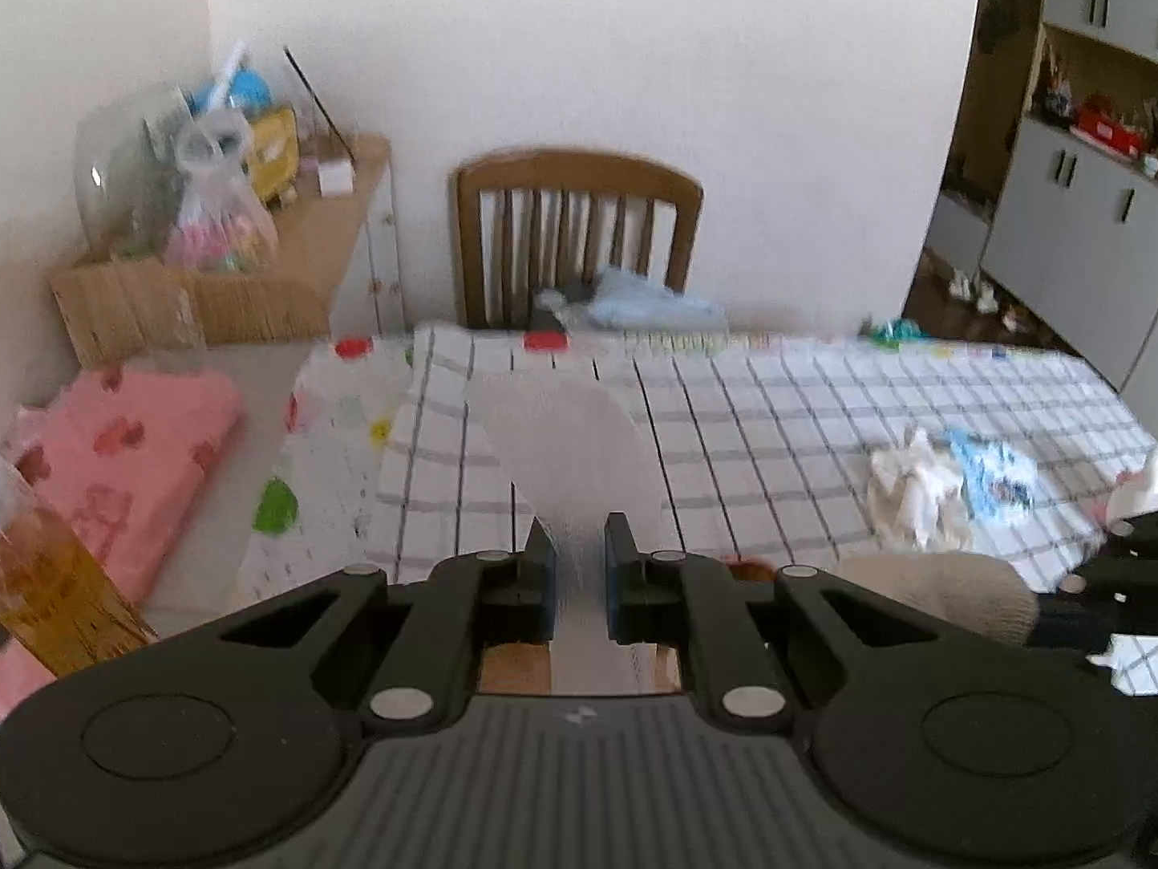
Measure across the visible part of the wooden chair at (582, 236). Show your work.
Physical span ≈ 45.1 cm
Edge pixels: (454, 242), (696, 231)
Span in pixels = √((696 − 454)² + (242 − 231)²) = 242 px
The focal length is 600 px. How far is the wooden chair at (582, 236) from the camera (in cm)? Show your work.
Distance from the camera = focal length × physical span / span in pixels = 600 × 45.1 / 242 = 111.8 cm
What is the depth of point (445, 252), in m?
1.180
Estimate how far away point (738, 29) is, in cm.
98.1
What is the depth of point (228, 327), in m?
0.529
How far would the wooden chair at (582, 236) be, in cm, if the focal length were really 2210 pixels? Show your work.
Distance from the camera = focal length × physical span / span in pixels = 2210 × 45.1 / 242 = 411.9 cm
